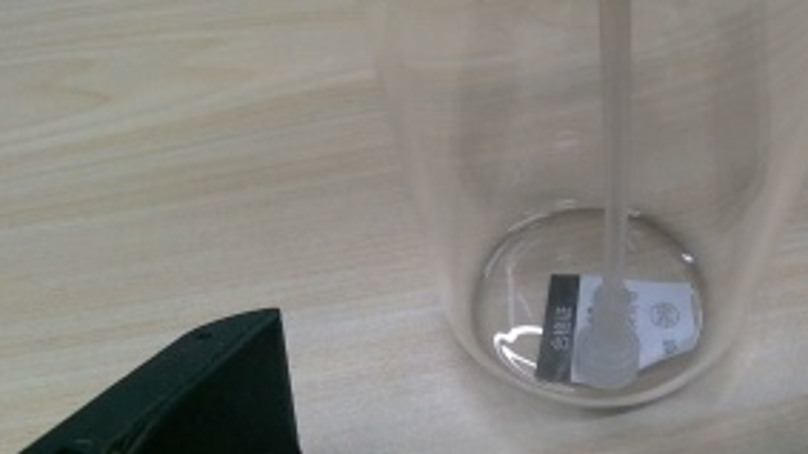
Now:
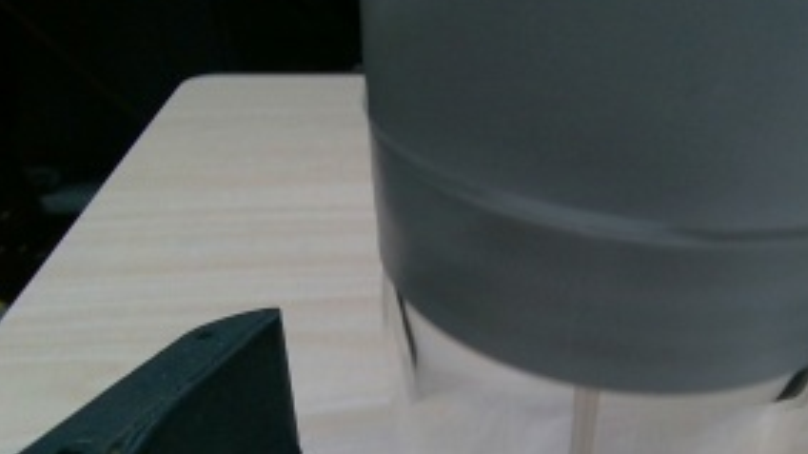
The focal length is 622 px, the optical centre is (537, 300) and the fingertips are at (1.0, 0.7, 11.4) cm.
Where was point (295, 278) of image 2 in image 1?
out of view
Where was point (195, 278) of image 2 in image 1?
out of view
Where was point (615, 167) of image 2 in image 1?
out of view
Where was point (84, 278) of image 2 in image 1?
out of view
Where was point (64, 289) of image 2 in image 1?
out of view
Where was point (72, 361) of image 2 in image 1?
[41, 61]
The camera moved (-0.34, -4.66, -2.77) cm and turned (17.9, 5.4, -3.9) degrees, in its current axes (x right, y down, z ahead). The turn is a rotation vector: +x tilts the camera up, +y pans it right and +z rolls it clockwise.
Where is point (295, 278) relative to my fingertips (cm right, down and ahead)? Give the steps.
Match in image 1: out of view, so can't triangulate
Estimated depth ≈ 26.7 cm
Right of the camera = (x − centre x) × depth ÷ focal length = (295 − 537) × 26.7 ÷ 622 = -10.4 cm
Down from the camera = (y − centre y) × depth ÷ focal length = (278 − 300) × 26.7 ÷ 622 = -0.9 cm
Offset = (right, down, depth) − fingertips = (-10.4, -0.9, 26.7) − (1.0, 0.7, 11.4) = (-11.4, -1.6, 15.3) cm
Between the fingers? no
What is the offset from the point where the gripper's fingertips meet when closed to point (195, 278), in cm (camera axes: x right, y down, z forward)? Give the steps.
Match in image 1: out of view, so can't triangulate
Estimated depth ≈ 26.3 cm
Right of the camera = (x − centre x) × depth ÷ focal length = (195 − 537) × 26.3 ÷ 622 = -14.5 cm
Down from the camera = (y − centre y) × depth ÷ focal length = (278 − 300) × 26.3 ÷ 622 = -0.9 cm
Offset = (right, down, depth) − fingertips = (-14.5, -0.9, 26.3) − (1.0, 0.7, 11.4) = (-15.5, -1.6, 14.9) cm
Between the fingers? no
